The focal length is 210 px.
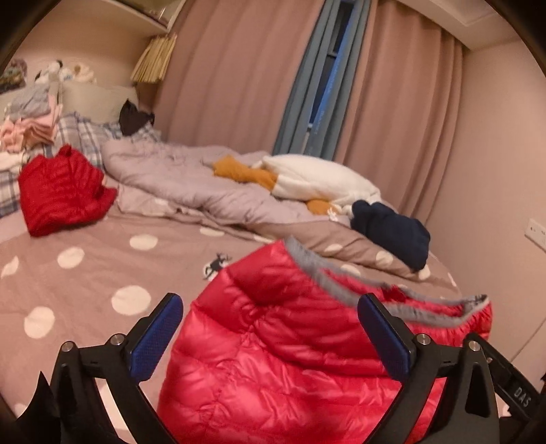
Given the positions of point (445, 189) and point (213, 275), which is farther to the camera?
point (445, 189)

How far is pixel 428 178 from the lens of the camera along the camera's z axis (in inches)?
46.84

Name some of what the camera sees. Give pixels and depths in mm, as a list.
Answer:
- lilac-grey duvet [177, 174]: 732 mm
- folded navy garment [392, 232]: 599 mm
- blue-grey panel [309, 78]: 1048 mm

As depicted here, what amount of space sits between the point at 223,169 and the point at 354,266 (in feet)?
2.00

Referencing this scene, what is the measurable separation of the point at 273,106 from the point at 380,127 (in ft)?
2.33

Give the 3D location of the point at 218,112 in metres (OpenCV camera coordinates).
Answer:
(-0.362, -0.824, 1.219)

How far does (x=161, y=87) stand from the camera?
112.6cm

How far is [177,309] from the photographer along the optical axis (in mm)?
101

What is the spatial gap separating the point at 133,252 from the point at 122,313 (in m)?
0.17

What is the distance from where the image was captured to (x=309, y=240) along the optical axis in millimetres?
553

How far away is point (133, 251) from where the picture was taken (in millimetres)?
372

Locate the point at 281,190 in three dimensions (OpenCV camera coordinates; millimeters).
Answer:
(33, -155, 732)

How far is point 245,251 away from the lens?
503 millimetres

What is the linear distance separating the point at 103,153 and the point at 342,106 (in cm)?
131.7

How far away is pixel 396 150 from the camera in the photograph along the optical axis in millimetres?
1149

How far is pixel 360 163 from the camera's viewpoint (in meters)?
1.23

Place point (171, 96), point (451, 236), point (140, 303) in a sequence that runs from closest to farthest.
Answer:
point (140, 303) < point (451, 236) < point (171, 96)

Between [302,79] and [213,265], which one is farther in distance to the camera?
[302,79]
